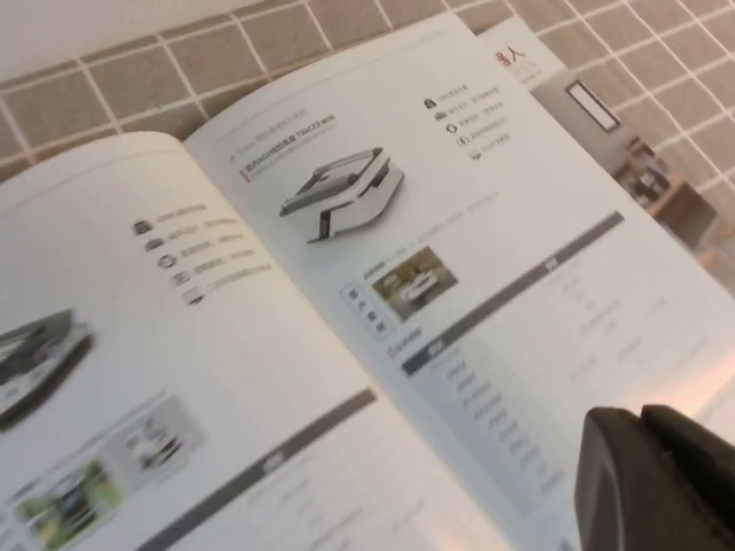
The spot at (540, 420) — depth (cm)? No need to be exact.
approximately 38 cm
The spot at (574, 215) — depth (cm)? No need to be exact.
approximately 45 cm
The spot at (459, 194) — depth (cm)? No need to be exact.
approximately 44 cm
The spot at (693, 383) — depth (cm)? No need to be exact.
approximately 41 cm
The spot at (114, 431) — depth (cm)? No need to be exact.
approximately 30 cm
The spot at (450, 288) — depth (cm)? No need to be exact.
approximately 41 cm
